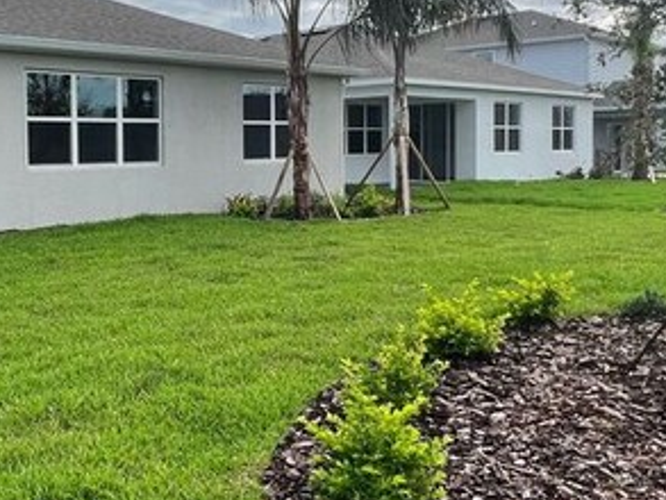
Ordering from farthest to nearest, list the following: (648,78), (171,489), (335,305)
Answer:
(335,305) → (648,78) → (171,489)

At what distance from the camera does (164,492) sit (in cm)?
325

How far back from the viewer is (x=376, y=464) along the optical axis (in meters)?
3.08

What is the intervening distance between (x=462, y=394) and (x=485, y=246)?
6.09 m

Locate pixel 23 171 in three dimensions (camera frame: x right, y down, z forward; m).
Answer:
(-4.51, -1.13, 10.96)

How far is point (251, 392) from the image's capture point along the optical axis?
14.7 ft

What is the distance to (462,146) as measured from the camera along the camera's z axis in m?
24.0

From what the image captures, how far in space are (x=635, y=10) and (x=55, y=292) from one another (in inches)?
207

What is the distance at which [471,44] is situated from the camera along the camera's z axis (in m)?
32.6

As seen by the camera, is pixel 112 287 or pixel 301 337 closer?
pixel 301 337

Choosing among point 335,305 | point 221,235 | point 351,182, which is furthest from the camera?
point 351,182

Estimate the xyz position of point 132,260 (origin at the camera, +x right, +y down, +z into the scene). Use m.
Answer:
(-2.28, 0.12, 8.80)

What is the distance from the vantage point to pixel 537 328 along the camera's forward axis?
6152 millimetres

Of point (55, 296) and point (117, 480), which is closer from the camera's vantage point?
point (117, 480)

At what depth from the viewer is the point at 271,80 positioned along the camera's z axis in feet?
48.1

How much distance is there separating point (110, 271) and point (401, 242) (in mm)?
4107

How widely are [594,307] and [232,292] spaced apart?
304 cm

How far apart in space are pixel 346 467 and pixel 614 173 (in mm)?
27124

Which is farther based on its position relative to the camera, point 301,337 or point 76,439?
point 301,337

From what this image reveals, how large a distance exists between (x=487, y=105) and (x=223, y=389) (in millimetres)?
20867

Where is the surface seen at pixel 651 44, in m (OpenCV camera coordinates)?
(1.66, -1.10, 4.39)

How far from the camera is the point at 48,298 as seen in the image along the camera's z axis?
6.81 m

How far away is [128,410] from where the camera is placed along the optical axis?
4.15 meters
